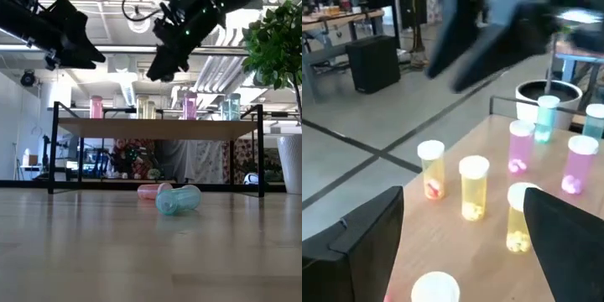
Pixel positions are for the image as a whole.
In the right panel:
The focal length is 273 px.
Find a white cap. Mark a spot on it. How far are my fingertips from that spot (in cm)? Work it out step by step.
Where the fingertips would meet: pixel (469, 200), depth ~ 11.0 cm
White cap: pixel (435, 287), depth ~ 15.0 cm
Forward = object depth - fingertip depth = 15.0 - 11.0 = 4.0 cm
Right of the fingertips ~ -1.5 cm
Down from the fingertips ~ 5.5 cm
Straight-line distance = sqrt(forward**2 + right**2 + down**2) = sqrt(4.0**2 + (-1.5)**2 + 5.5**2) = 7.0 cm
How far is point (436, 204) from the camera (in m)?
0.291
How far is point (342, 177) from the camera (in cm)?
198.5
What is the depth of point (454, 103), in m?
2.954
